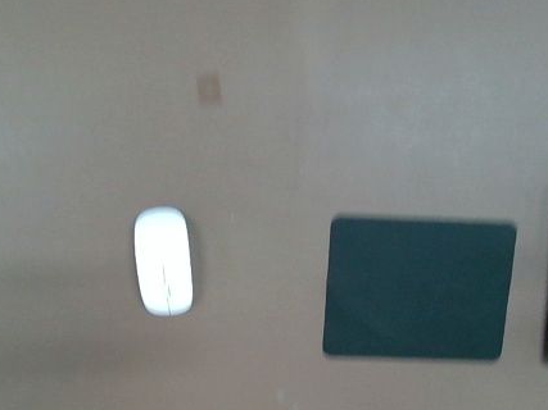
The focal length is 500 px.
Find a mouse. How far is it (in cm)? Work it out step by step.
Pixel: (159, 229)
Opposite edges: (158, 206), (167, 315)
Apparent size = sqrt((167 - 158)^2 + (315 - 206)^2) = 109 px
Actual size: about 12.1 cm
Distance from the camera = focal length * actual size / apparent size = 500 * 12.1 / 109 = 55.5 cm
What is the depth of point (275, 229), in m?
0.55
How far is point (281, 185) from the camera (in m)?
0.54
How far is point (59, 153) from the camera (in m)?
0.53
